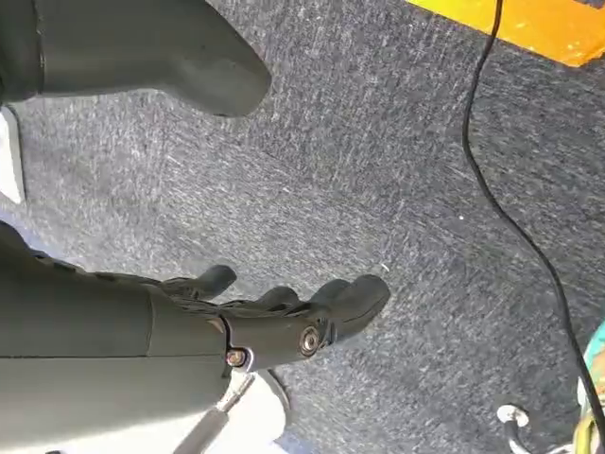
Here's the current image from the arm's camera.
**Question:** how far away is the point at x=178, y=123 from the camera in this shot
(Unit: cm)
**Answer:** Close to 84.0 cm.

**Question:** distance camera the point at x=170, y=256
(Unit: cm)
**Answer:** About 106.5 cm from the camera.

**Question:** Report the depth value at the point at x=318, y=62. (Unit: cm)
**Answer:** I'd estimate 65.8 cm.

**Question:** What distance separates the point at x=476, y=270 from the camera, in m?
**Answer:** The depth is 0.708 m.

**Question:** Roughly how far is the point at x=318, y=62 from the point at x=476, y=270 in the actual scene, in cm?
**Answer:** I'd say 43.3 cm.

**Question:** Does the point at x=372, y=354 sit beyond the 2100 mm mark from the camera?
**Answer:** No

